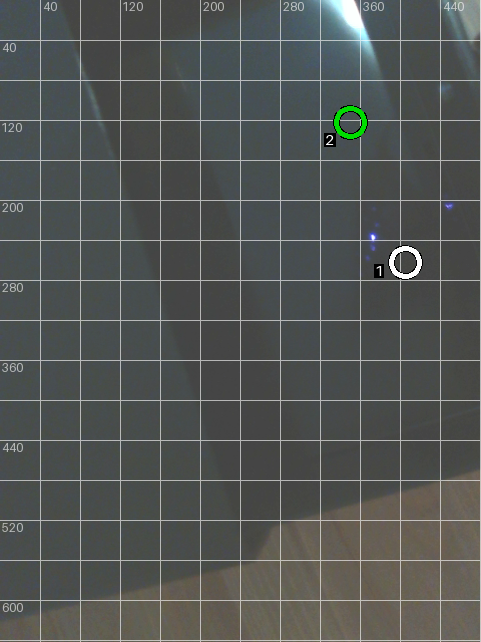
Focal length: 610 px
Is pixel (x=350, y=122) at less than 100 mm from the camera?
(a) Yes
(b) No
(b)

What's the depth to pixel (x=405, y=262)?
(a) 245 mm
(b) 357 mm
(a)

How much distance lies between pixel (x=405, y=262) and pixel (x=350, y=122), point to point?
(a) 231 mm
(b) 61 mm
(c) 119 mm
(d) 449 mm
(b)

